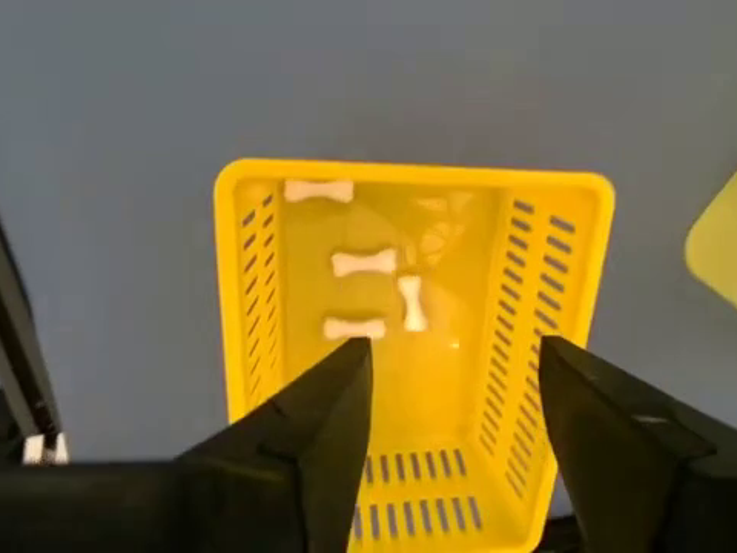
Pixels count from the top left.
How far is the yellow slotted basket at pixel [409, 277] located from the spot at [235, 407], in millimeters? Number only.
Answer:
85
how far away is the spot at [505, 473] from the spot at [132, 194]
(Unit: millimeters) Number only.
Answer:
183
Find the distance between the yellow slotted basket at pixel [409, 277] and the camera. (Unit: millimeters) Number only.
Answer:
205
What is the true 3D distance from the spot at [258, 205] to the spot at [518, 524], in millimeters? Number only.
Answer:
160
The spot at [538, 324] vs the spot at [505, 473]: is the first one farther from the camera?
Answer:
no
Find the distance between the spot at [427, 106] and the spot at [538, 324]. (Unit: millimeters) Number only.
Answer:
90
